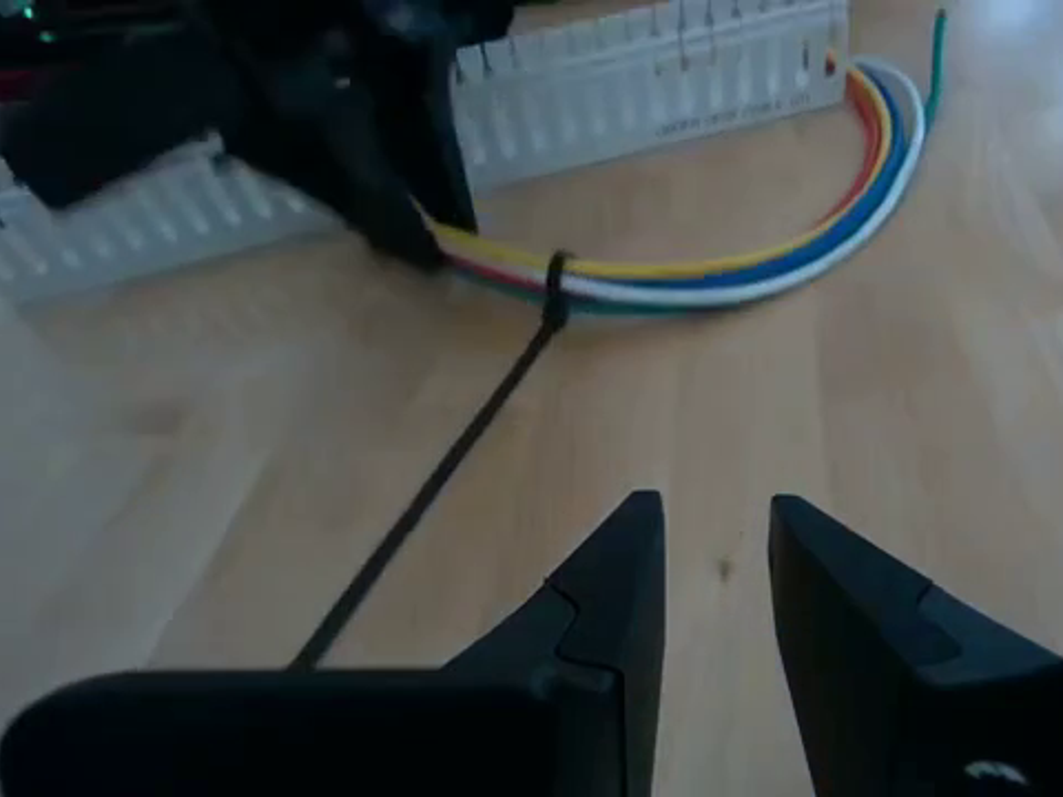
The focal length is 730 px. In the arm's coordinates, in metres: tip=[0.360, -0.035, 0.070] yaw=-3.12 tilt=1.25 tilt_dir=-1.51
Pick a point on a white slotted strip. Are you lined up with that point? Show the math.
White slotted strip: at (656, 89)
Going straight down, the gripper lands at: (720, 737)
Offset right in the picture ≈ -0.002 m
Offset up in the picture ≈ 0.272 m
Picture right, in the arm's axes = (cos(yaw), sin(yaw)) = (cos(-3.12), sin(-3.12)) = (-1.000, -0.022)
Picture up, in the arm's axes = (-sin(yaw), cos(yaw)) = (0.022, -1.000)
Move = offset right × picture right + offset up × picture up = -0.002 × (-1.000, -0.022) + 0.272 × (0.022, -1.000) = (0.008, -0.272) m
Goal = tip + move = (0.360, -0.035) + (0.008, -0.272) = (0.368, -0.307) m
Distance to move = √(0.008² + (-0.272)²) = 0.272 m
Lined up (within 0.02 m)? 0.272 ≥ 0.02, so no
